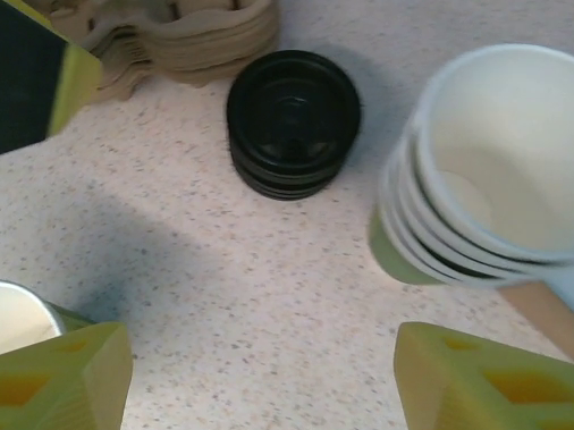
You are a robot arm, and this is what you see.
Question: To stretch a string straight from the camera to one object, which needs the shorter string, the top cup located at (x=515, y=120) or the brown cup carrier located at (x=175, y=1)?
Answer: The top cup

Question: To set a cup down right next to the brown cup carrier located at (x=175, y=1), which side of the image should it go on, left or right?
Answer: Left

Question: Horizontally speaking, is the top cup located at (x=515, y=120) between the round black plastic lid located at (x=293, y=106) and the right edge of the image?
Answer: Yes

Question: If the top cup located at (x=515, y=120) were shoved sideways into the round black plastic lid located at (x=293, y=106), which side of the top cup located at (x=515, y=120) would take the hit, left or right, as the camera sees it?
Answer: Left

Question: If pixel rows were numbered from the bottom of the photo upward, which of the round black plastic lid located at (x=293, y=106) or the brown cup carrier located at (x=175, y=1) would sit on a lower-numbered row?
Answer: The round black plastic lid

